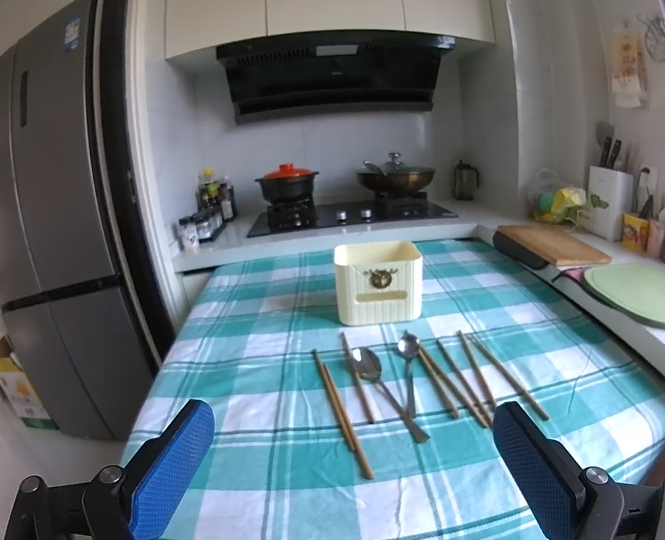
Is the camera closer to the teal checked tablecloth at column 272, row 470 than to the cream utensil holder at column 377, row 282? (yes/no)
Yes
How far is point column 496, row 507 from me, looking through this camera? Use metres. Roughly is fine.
Around 0.25 metres
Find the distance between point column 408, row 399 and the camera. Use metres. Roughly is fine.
Around 0.43 metres
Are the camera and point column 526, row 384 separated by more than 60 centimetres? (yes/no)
No
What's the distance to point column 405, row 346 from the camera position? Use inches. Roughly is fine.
Around 21 inches
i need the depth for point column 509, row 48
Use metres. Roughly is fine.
Around 0.94 metres
